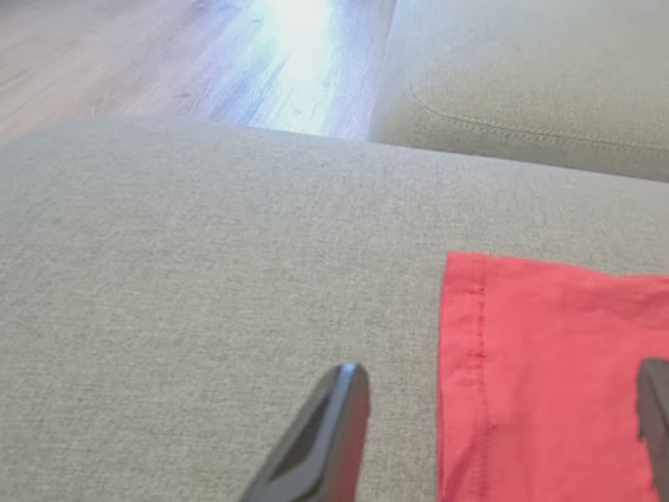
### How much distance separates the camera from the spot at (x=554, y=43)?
About 744 mm from the camera.

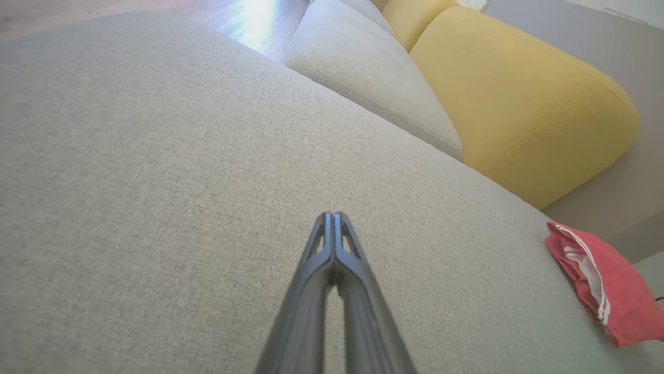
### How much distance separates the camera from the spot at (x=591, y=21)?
About 878 mm from the camera.

